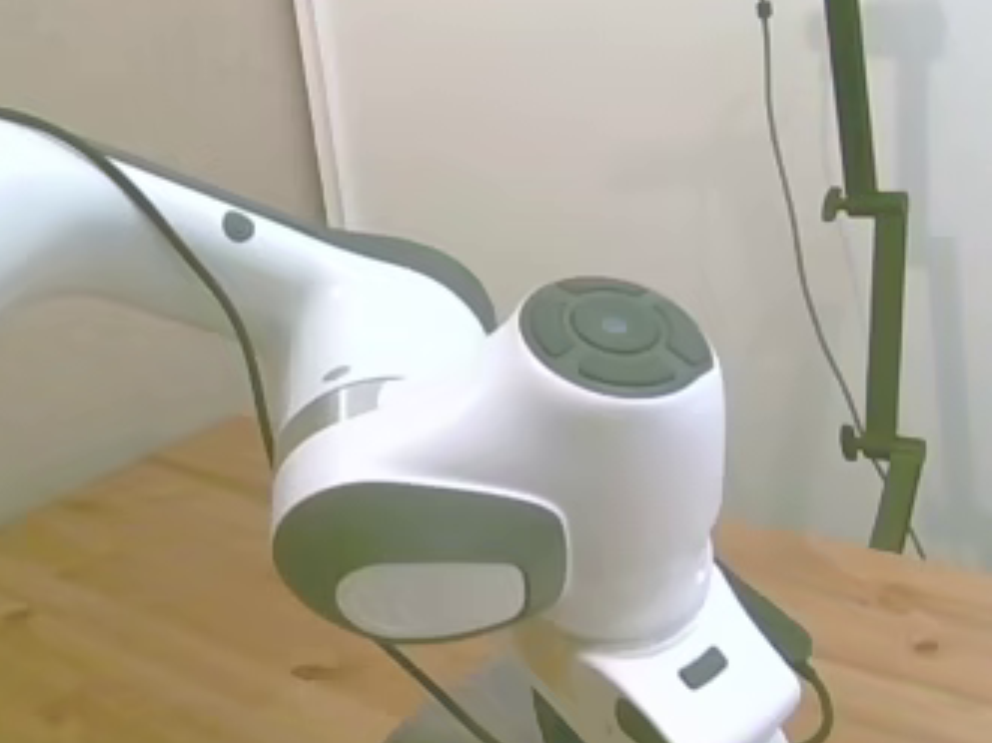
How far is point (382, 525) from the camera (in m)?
0.41
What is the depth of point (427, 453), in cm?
42.1
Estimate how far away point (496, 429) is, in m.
0.42
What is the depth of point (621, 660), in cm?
47.4
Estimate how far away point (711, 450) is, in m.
0.43
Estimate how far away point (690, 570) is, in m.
0.47
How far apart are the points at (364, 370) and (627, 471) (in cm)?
11.0
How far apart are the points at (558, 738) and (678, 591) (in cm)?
19.1
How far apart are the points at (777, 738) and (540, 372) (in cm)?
20.1
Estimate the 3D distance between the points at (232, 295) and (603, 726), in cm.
26.1
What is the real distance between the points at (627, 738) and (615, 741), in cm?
1.4
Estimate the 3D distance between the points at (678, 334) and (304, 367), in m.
0.15
